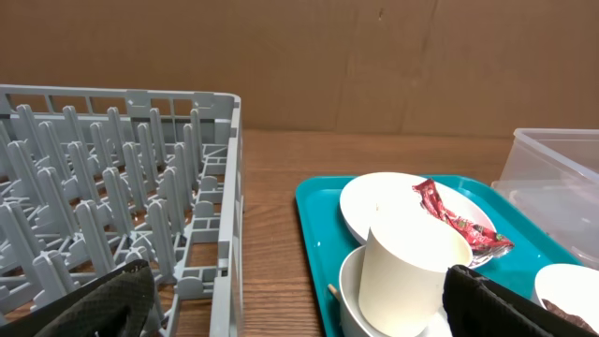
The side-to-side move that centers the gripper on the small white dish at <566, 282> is 23.9 centimeters to the right.
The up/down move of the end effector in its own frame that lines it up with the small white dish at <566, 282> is 13.7 centimeters down.
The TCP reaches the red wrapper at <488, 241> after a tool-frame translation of 20.3 centimeters to the right, 14.2 centimeters down and 18.9 centimeters forward.
